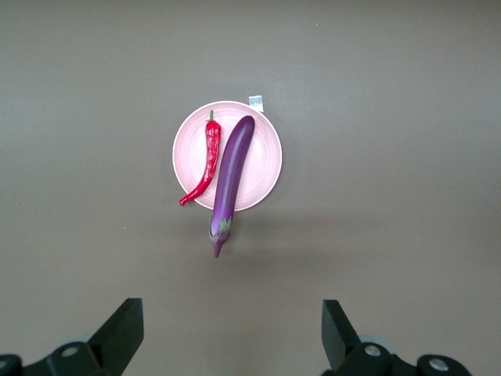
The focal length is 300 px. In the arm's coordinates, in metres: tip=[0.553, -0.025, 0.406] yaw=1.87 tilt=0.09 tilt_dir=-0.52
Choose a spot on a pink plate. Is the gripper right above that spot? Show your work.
Pink plate: at (266, 168)
Spot straight below the gripper: (261, 193)
Error right in the image ≈ 0.009 m
Error up in the image ≈ 0.043 m
Image right, in the arm's axes = (cos(yaw), sin(yaw)) = (cos(1.87), sin(1.87)) = (-0.295, 0.956)
Image up, in the arm's axes = (-sin(yaw), cos(yaw)) = (-0.956, -0.295)
Move = error right × image right + error up × image up = 0.009 × (-0.295, 0.956) + 0.043 × (-0.956, -0.295) = (-0.044, -0.004) m
Target = tip + move = (0.553, -0.025) + (-0.044, -0.004) = (0.509, -0.029) m
Distance to move = √((-0.044)² + (-0.004)²) = 0.044 m
Lined up (within 0.02 m)? 0.044 ≥ 0.02, so no
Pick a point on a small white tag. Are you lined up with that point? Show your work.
Small white tag: at (256, 100)
Spot straight below the gripper: (261, 193)
Error right in the image ≈ -0.007 m
Error up in the image ≈ 0.167 m
Image right, in the arm's axes = (cos(yaw), sin(yaw)) = (cos(1.87), sin(1.87)) = (-0.295, 0.956)
Image up, in the arm's axes = (-sin(yaw), cos(yaw)) = (-0.956, -0.295)
Move = error right × image right + error up × image up = -0.007 × (-0.295, 0.956) + 0.167 × (-0.956, -0.295) = (-0.158, -0.056) m
Target = tip + move = (0.553, -0.025) + (-0.158, -0.056) = (0.395, -0.081) m
Distance to move = √((-0.158)² + (-0.056)²) = 0.168 m
Lined up (within 0.02 m)? 0.168 ≥ 0.02, so no
